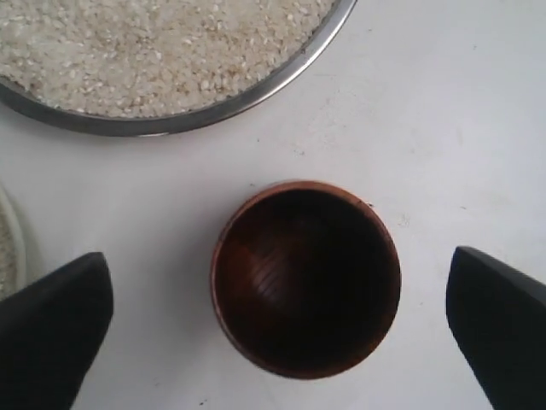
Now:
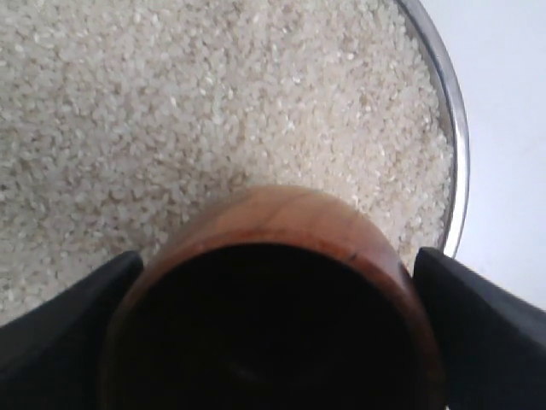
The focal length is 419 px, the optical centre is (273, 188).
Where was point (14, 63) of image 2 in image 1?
out of view
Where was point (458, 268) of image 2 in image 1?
on the gripper
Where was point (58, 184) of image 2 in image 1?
out of view
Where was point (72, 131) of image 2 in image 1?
out of view
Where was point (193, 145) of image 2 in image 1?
out of view
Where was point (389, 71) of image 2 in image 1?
out of view
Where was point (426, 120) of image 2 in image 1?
out of view
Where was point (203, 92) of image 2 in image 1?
out of view
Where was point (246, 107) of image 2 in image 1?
out of view
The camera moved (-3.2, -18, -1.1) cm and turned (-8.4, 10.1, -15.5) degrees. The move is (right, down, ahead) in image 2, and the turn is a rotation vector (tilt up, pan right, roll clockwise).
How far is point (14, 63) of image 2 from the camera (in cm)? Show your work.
In image 1: out of view, so can't triangulate
Depth ~ 16.7 cm
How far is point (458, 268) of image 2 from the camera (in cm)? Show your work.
In image 1: it moves with the camera, so can't triangulate
Depth ~ 10.0 cm
